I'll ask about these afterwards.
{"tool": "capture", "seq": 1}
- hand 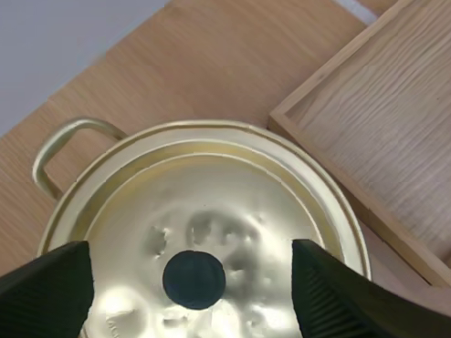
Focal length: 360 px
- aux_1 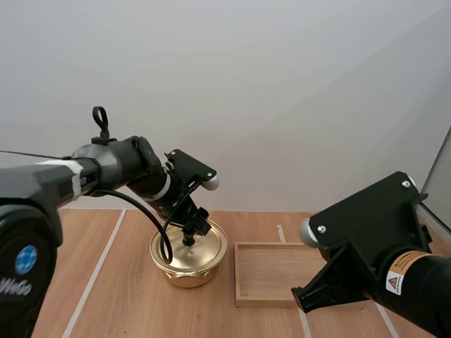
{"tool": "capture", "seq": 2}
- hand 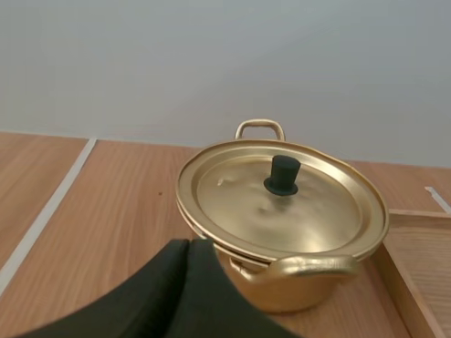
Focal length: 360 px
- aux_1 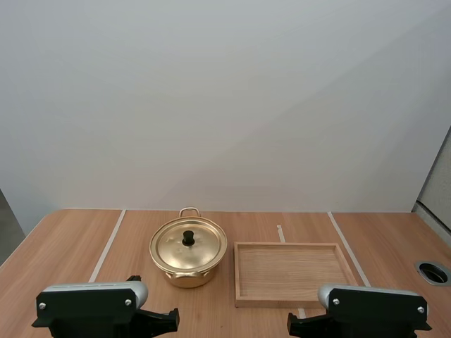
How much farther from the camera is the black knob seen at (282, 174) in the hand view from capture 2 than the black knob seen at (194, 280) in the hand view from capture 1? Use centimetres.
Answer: 11.9 centimetres
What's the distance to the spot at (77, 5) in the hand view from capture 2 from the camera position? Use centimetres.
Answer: approx. 39.6 centimetres
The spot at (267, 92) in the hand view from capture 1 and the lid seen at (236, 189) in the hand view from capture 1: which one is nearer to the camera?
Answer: the lid seen at (236, 189) in the hand view from capture 1
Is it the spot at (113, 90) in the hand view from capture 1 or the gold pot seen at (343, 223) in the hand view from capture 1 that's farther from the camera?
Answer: the spot at (113, 90) in the hand view from capture 1
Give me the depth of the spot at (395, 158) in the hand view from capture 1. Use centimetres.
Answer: approx. 25.0 centimetres
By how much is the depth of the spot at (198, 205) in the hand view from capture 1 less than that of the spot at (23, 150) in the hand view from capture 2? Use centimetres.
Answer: 25.5 centimetres
